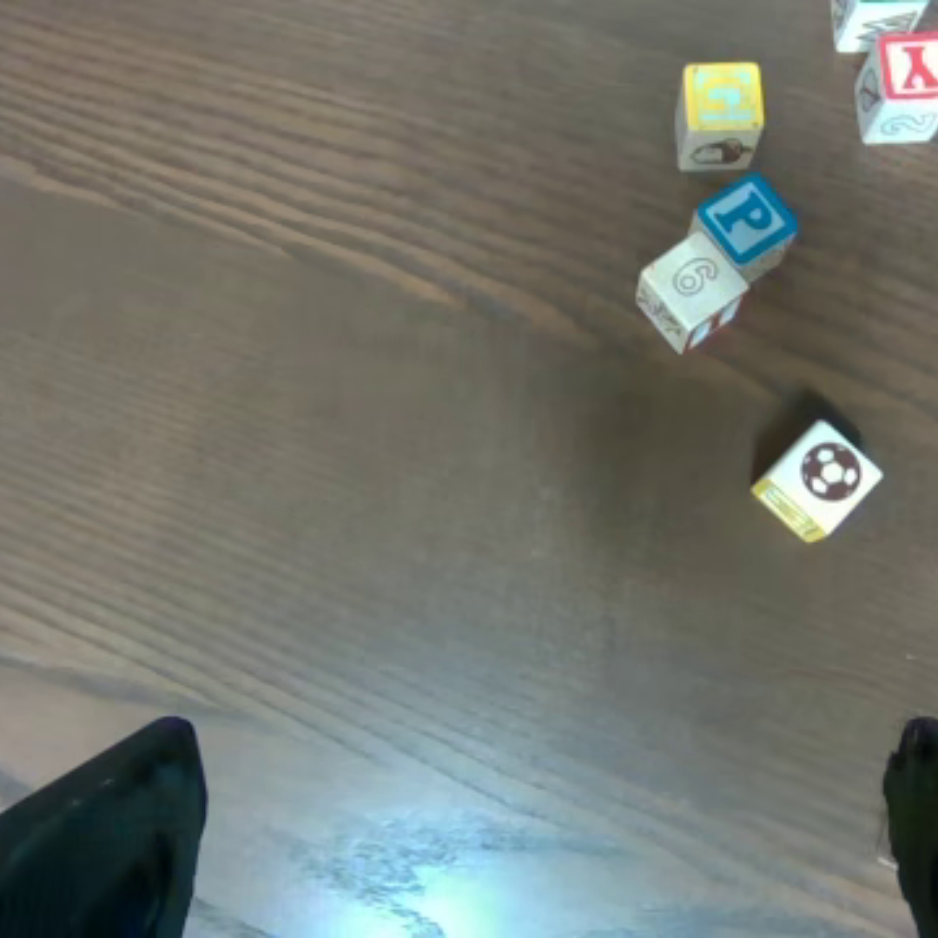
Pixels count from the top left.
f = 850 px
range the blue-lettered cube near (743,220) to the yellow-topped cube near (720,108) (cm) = 5
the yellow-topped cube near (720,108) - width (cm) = 3
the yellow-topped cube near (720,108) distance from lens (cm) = 34
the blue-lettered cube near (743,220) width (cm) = 3
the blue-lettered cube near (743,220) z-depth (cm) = 32
